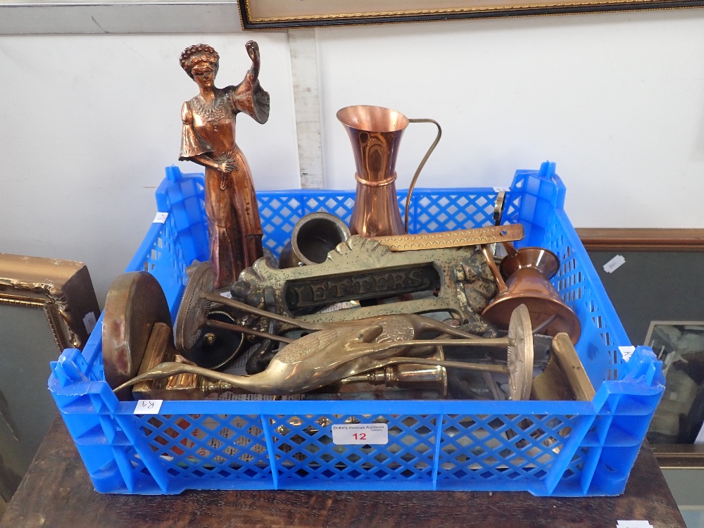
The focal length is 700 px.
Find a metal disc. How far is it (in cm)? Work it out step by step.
Position in the image: (131, 323)
Edges: (112, 386), (143, 271)
Apparent size = sqrt((143 - 112)**2 + (386 - 271)**2) = 119 px
Real size ~ 8.0 cm
Distance from the camera = focal length * real size / apparent size = 700 * 8.0 / 119 = 47.1 cm
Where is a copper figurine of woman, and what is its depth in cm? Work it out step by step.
Position in the image: (223, 158)
Edges: (212, 48), (236, 279)
Apparent size = sqrt((236 - 212)**2 + (279 - 48)**2) = 232 px
Real size ~ 18.1 cm
Distance from the camera = focal length * real size / apparent size = 700 * 18.1 / 232 = 54.6 cm
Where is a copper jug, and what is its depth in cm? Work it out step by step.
Position in the image: (378, 167)
Edges: (376, 106), (379, 236)
Apparent size = sqrt((379 - 376)**2 + (236 - 106)**2) = 130 px
Real size ~ 10.7 cm
Distance from the camera = focal length * real size / apparent size = 700 * 10.7 / 130 = 57.6 cm
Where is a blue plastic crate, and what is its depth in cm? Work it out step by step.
Position in the image: (416, 424)
Edges: (53, 395), (661, 374)
Apparent size = sqrt((661 - 53)**2 + (395 - 374)**2) = 608 px
Real size ~ 41.2 cm
Distance from the camera = focal length * real size / apparent size = 700 * 41.2 / 608 = 47.4 cm
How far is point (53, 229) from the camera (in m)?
0.72
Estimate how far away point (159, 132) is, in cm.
66.2
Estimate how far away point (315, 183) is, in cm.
69.0
